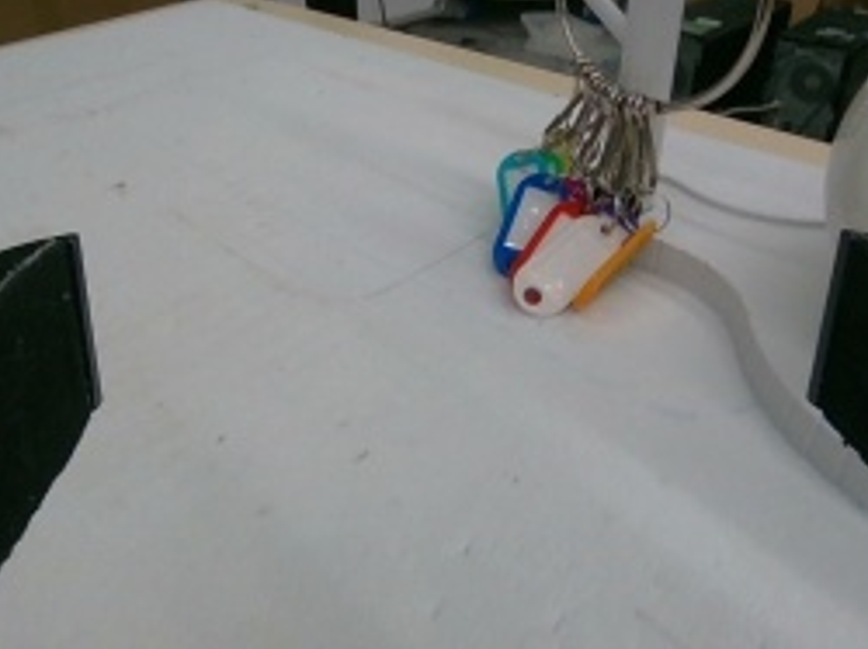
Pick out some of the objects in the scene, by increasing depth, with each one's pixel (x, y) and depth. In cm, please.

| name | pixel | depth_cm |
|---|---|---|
| colorful key tag | [574, 251] | 28.3 |
| colorful key tag | [536, 196] | 30.1 |
| colorful key tag | [515, 168] | 31.8 |

